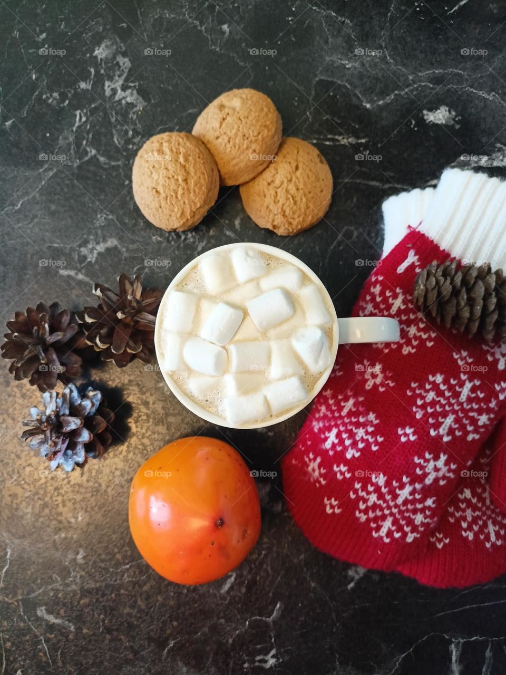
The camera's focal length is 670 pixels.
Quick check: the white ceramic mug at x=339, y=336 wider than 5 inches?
No
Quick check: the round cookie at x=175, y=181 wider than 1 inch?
Yes
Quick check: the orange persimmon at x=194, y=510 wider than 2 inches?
Yes
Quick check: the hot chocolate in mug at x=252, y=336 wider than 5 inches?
No
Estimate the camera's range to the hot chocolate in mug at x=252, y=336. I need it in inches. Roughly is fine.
Around 13 inches.
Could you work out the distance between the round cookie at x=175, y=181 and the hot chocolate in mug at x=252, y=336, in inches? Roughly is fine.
approx 4 inches
